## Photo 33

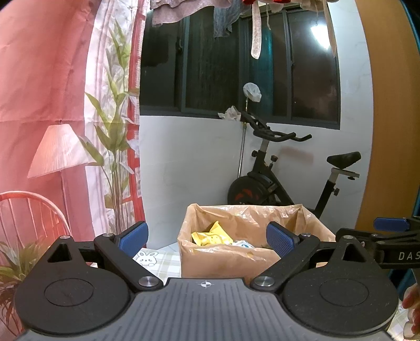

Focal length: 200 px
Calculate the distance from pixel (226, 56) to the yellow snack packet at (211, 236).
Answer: roughly 186 centimetres
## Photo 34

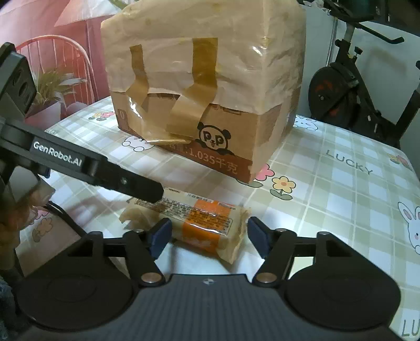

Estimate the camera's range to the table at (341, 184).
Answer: roughly 22 centimetres
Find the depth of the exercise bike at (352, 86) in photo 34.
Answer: roughly 82 centimetres
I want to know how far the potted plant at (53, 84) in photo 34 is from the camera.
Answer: roughly 43 centimetres
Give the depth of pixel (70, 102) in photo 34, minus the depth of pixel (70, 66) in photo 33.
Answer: 14 centimetres
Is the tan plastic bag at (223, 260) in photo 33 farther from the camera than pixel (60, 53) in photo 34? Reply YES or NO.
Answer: NO
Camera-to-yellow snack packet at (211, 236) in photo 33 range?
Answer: roughly 40 centimetres
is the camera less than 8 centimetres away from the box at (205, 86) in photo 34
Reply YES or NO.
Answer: NO
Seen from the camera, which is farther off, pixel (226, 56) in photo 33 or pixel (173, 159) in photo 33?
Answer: pixel (226, 56) in photo 33
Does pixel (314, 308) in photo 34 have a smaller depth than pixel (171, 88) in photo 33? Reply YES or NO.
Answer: YES
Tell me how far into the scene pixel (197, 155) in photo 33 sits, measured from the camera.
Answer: roughly 150 centimetres
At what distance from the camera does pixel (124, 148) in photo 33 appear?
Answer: roughly 75 centimetres
